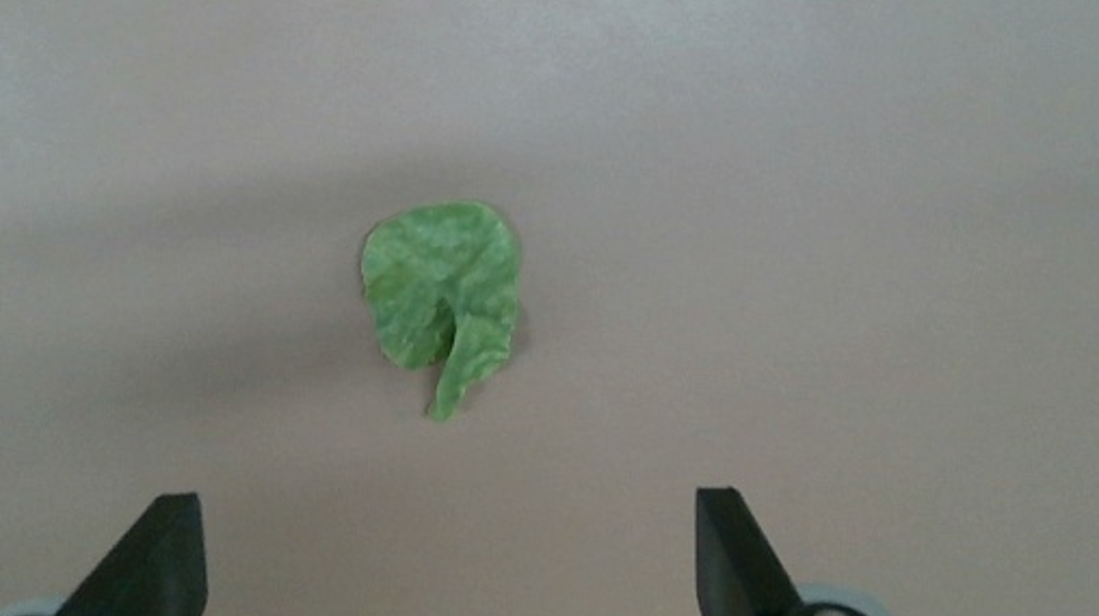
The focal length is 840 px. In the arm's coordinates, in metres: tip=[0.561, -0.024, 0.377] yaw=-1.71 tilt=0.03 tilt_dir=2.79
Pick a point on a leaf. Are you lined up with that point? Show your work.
Leaf: pixel (442, 264)
Spot straight below the gripper: (488, 204)
Offset right in the picture ~ -0.030 m
Offset up in the picture ~ -0.039 m
Picture right, in the arm's axes = (cos(yaw), sin(yaw)) = (cos(-1.71), sin(-1.71)) = (-0.139, -0.990)
Picture up, in the arm's axes = (-sin(yaw), cos(yaw)) = (0.990, -0.139)
Move = offset right * picture right + offset up * picture up = -0.030 * (-0.139, -0.990) + (-0.039) * (0.990, -0.139) = (-0.034, 0.035) m
New position = tip + move = (0.561, -0.024) + (-0.034, 0.035) = (0.527, 0.011) m
Length of the move = sqrt((-0.034)**2 + 0.035**2) = 0.049 m
Lined up (within 0.02 m)? 0.049 >= 0.02, so no
